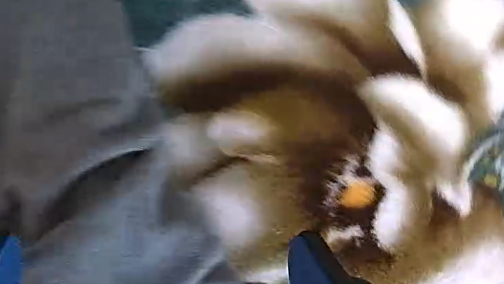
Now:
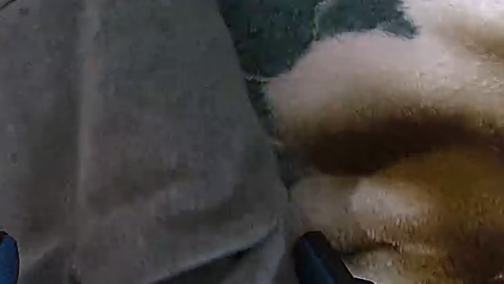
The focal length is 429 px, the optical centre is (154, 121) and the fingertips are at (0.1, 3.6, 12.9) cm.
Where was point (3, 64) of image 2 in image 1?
out of view
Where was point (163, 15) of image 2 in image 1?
out of view
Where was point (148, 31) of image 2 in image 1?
[67, 10]
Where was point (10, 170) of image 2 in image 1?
out of view
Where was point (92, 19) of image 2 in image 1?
[28, 4]
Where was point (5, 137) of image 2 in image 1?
out of view
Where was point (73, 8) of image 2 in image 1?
out of view
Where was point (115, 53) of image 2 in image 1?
[48, 29]
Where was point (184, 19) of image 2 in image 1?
[94, 2]
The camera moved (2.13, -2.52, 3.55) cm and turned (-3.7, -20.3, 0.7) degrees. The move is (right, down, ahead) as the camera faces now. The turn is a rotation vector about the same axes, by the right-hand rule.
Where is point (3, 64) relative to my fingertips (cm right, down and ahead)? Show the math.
Match in image 1: out of view, so can't triangulate
Estimated depth ≈ 13.7 cm
Right of the camera ≈ -5.1 cm
Down from the camera ≈ -1.9 cm
From the fingertips = (right, down, depth) − fingertips = (-5.1, -1.9, 13.7) − (0.1, 3.6, 12.9) = (-5.2, -5.5, 0.8) cm
Between the fingers? no
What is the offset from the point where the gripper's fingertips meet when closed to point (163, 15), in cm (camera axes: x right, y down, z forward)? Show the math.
Match in image 1: out of view, so can't triangulate
Estimated depth ≈ 11.2 cm
Right of the camera = (x − centre x) × depth / focal length = (163 − 154) × 11.2 / 429 = 0.2 cm
Down from the camera = (y − centre y) × depth / focal length = (15 − 121) × 11.2 / 429 = -2.8 cm
From the fingertips = (right, down, depth) − fingertips = (0.2, -2.8, 11.2) − (0.1, 3.6, 12.9) = (0.1, -6.4, -1.7) cm
Between the fingers? no
